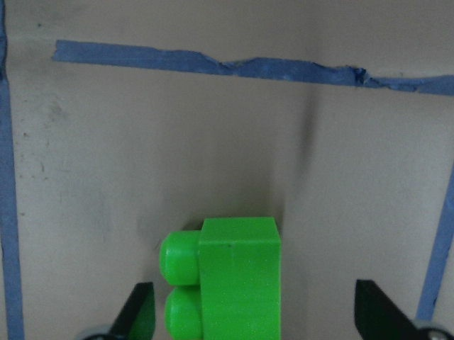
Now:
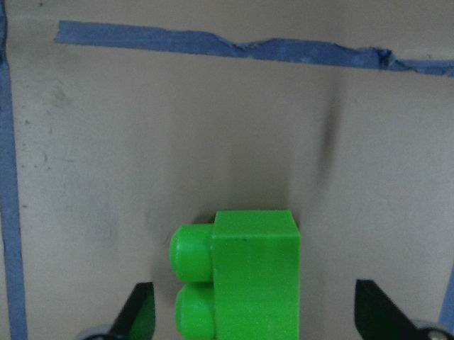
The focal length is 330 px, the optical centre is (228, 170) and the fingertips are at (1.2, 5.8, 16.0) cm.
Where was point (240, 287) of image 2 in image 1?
[224, 290]
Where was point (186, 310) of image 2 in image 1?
[175, 312]
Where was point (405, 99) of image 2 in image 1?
[379, 113]
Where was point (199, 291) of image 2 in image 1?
[187, 294]
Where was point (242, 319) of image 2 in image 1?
[228, 319]
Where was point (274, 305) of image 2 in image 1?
[257, 306]
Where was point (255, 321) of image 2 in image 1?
[239, 322]
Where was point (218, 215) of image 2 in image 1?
[205, 222]
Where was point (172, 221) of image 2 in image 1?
[163, 227]
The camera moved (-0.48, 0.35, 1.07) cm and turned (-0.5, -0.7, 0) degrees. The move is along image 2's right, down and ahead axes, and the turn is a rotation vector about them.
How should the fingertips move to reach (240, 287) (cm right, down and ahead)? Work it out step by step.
Match in image 1: (224, 290)
Lens distortion: small
Corrected for the turn = (224, 290) rotated by (0.5, 0.7, 0) degrees = (228, 287)
Disparity in x = 228 - 240 = -12 px
Pixels from centre = 228 - 228 = 0 px
Depth = (focal length × move right - pixels from centre × move ahead) / disparity = (330 × (-0.48) - 0 × 1.07) / (-12) = (-158.4 - 0) / (-12) = -158.4 / (-12) = 13.2 cm
Right of the camera = (x - centre x) × depth / focal length = (240 - 228) × 13.2 / 330 = 0.5 cm
Down from the camera = (y - centre y) × depth / focal length = (287 - 170) × 13.2 / 330 = 4.7 cm
From the fingertips = (right, down, depth) - fingertips = (0.5, 4.7, 13.2) - (1.2, 5.8, 16.0) = (-0.7, -1.1, -2.8) cm
Between the fingers? maybe
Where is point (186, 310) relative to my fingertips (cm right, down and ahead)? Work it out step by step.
Match in image 1: (175, 312)
Lens distortion: small
Corrected for the turn = (175, 312) rotated by (0.5, 0.7, 0) degrees = (179, 308)
Disparity in x = 179 - 186 = -7 px, too small to triangulate
Depth ≈ 15.2 cm
Right of the camera = (x - centre x) × depth / focal length = (186 - 228) × 15.2 / 330 = -1.9 cm
Down from the camera = (y - centre y) × depth / focal length = (310 - 170) × 15.2 / 330 = 6.4 cm
From the fingertips = (right, down, depth) - fingertips = (-1.9, 6.4, 15.2) - (1.2, 5.8, 16.0) = (-3.1, 0.6, -0.8) cm
Between the fingers? maybe
